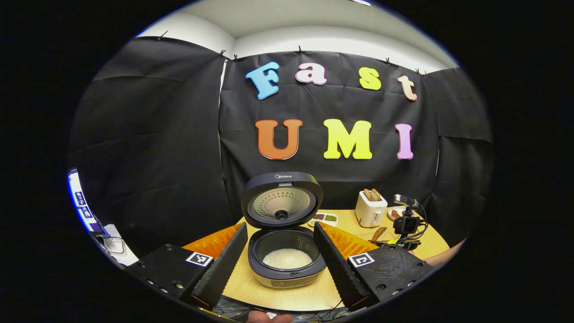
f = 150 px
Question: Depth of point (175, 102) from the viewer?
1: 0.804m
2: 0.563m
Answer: 2

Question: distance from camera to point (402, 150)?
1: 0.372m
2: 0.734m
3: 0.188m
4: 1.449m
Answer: 2

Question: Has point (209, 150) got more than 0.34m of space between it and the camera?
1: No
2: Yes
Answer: 2

